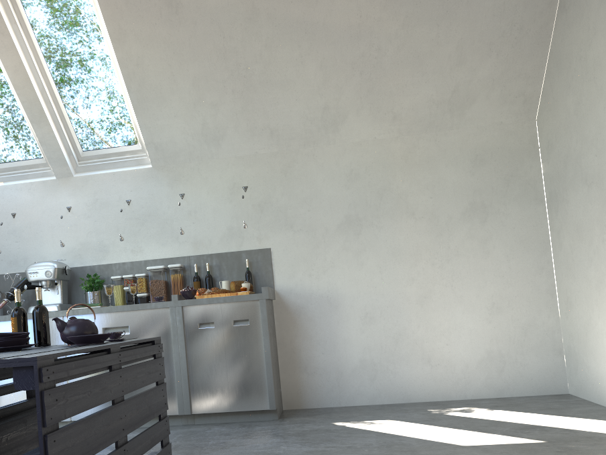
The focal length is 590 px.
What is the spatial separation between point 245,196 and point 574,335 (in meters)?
3.00

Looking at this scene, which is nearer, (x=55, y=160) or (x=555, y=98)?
(x=555, y=98)

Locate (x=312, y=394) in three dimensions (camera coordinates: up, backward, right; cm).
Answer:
(-150, -520, 7)

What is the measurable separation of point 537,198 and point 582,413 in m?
1.88

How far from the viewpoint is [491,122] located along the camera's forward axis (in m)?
5.43

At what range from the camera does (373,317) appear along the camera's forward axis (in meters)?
5.27

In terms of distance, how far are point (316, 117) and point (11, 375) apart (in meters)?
3.42

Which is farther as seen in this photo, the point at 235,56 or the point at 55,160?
the point at 55,160

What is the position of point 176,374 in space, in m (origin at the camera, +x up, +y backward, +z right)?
(-1.22, -4.71, -1.06)

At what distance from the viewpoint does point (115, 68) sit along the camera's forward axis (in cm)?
509

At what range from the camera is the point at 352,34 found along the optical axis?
4881mm

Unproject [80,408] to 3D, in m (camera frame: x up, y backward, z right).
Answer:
(-0.71, -2.19, -0.88)

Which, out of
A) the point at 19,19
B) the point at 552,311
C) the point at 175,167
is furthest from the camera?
the point at 175,167

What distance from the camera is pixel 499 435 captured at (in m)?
3.73

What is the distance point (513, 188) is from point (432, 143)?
786mm

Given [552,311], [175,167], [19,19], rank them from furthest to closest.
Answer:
[175,167]
[552,311]
[19,19]

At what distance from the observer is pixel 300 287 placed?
17.5ft

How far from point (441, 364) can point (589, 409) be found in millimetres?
1176

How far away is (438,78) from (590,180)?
1.45 metres

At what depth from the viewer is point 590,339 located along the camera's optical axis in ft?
15.2

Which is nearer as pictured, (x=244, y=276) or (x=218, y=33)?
(x=218, y=33)

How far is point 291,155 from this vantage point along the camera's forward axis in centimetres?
551

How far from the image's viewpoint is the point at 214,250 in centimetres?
542
